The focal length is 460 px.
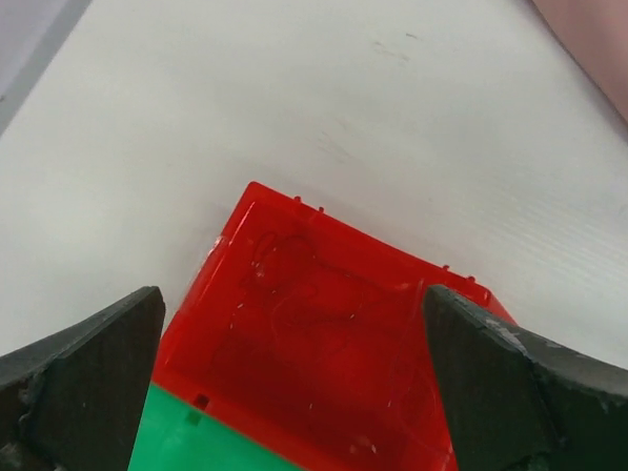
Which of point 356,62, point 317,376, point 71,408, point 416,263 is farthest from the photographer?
point 356,62

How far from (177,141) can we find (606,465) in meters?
0.328

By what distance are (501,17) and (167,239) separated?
304mm

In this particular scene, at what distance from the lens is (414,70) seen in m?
0.346

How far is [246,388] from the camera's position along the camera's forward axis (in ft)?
0.976

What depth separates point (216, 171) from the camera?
13.15 inches

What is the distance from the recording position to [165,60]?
13.96 inches

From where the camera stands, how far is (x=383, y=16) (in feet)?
1.170

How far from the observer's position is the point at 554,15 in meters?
0.337

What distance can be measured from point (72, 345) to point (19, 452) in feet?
0.082

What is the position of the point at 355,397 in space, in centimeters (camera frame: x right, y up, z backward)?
(2.6, -10.5, -29.5)

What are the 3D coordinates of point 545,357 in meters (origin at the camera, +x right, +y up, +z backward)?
(0.043, -0.023, -0.087)

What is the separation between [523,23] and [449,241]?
0.182 meters

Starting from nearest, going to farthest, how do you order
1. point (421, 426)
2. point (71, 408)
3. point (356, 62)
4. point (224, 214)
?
point (71, 408) < point (421, 426) < point (224, 214) < point (356, 62)

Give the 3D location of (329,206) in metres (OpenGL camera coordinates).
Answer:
(0.011, 0.021, -0.326)

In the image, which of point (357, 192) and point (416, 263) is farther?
point (357, 192)

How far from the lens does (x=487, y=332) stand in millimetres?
101

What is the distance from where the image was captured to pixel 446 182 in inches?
12.90

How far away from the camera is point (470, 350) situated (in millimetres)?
109

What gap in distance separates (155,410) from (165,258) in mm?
121

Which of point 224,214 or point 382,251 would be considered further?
point 224,214

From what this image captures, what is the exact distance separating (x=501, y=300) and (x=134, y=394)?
0.849 ft

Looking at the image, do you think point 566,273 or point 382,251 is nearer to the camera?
point 382,251
